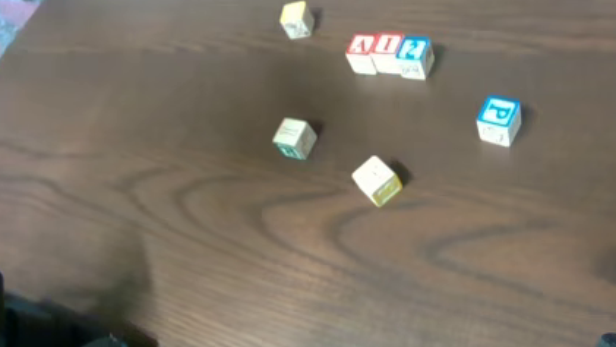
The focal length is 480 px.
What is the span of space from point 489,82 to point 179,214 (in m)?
0.36

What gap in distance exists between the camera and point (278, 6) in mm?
673

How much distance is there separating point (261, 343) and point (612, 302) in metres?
0.29

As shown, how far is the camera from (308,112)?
549 millimetres

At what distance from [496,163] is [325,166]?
0.564ft

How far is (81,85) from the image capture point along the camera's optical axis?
78.0 centimetres

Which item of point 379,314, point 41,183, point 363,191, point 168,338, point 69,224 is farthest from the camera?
point 41,183

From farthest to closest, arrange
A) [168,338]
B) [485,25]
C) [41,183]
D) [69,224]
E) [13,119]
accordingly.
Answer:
[13,119] → [41,183] → [69,224] → [485,25] → [168,338]

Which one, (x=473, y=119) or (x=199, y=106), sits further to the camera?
(x=199, y=106)

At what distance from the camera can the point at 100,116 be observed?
716mm

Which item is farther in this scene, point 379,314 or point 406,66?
point 406,66

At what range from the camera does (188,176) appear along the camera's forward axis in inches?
22.70

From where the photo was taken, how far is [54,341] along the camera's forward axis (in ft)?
1.57

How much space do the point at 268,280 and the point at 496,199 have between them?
22.5 centimetres

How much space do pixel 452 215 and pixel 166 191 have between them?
1.121ft

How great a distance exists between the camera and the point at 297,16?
0.59 m

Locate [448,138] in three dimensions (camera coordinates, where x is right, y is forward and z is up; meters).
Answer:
(0.137, 0.454, 0.034)

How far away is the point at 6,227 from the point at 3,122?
234mm

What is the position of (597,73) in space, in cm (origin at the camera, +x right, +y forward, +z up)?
(26.9, 42.1, 9.3)

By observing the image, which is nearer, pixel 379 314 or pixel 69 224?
pixel 379 314

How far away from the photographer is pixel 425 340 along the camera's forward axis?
14.50 inches

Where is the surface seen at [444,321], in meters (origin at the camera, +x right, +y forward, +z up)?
(0.110, 0.369, -0.119)

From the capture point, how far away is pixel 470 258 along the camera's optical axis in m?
0.39
